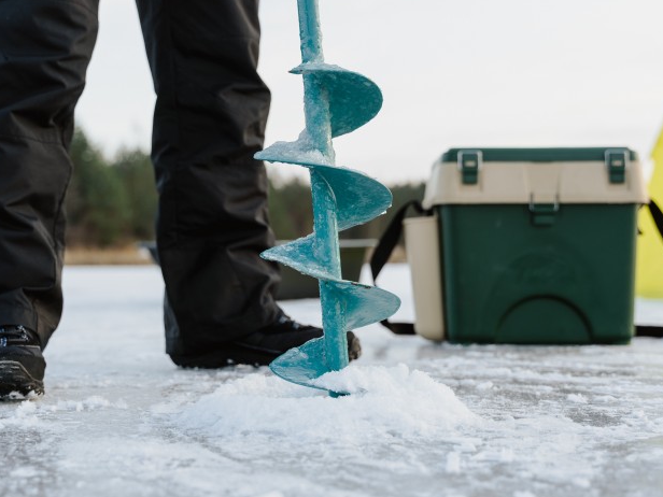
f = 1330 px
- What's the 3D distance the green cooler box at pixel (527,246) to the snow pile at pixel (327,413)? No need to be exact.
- 0.9 metres
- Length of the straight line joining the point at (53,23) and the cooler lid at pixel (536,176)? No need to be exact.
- 0.9 metres
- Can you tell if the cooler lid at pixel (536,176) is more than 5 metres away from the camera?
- no
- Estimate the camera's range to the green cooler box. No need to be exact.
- 2.2 metres
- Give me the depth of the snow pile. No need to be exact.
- 1.4 metres
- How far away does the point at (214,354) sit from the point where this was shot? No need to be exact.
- 1.9 metres
